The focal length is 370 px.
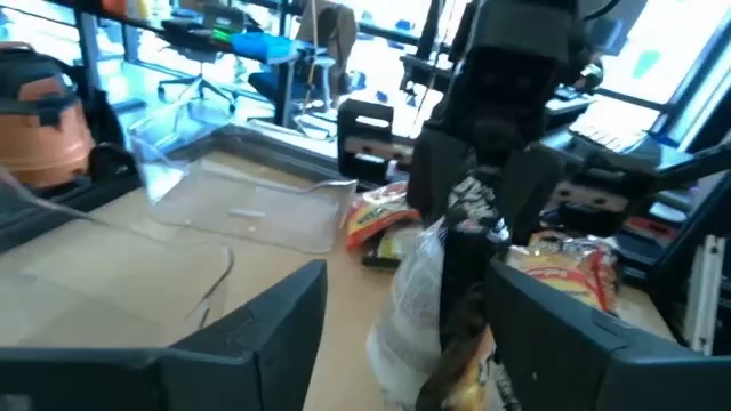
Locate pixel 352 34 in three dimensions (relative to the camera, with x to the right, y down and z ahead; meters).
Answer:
(-0.114, -1.211, 2.554)

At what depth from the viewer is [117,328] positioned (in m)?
0.307

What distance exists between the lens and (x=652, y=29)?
2511 millimetres

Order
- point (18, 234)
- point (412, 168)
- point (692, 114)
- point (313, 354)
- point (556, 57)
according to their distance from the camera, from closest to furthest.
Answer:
point (313, 354) < point (556, 57) < point (412, 168) < point (18, 234) < point (692, 114)

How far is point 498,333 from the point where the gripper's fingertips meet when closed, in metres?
0.031

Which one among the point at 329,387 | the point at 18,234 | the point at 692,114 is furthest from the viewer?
the point at 692,114

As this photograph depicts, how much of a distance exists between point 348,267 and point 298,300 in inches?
14.48

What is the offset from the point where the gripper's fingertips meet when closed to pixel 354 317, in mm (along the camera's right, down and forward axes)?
(-25, 91, 267)

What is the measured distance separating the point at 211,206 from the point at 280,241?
112 millimetres

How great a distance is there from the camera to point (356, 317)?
0.377m

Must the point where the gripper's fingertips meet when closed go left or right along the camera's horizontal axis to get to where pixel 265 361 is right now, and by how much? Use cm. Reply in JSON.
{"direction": "left", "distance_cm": 2.7}

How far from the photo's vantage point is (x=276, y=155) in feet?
2.055

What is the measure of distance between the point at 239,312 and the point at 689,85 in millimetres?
3428

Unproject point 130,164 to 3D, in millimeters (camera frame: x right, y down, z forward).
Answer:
(-309, -58, 476)

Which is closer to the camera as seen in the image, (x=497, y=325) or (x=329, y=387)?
(x=497, y=325)

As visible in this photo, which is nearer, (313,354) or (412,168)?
(313,354)

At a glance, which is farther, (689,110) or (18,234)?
(689,110)

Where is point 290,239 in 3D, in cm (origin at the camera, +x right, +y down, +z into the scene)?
(-9.7, 3.7, 46.0)

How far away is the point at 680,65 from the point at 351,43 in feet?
7.493

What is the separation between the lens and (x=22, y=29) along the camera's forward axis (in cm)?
268.1

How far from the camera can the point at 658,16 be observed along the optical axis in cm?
247.3

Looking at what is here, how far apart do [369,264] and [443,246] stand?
32.4 centimetres

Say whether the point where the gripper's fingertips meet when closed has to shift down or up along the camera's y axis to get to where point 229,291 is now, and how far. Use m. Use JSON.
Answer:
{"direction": "down", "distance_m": 0.063}

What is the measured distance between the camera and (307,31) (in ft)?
8.165

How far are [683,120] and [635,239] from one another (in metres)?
2.674

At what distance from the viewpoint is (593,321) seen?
0.223 ft

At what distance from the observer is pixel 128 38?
11.347 ft
